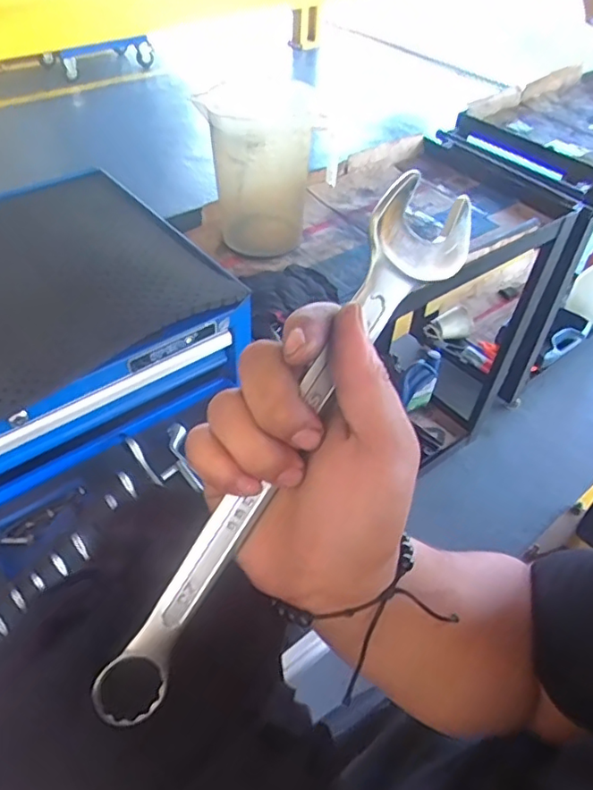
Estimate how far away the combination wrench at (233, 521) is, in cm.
24.6
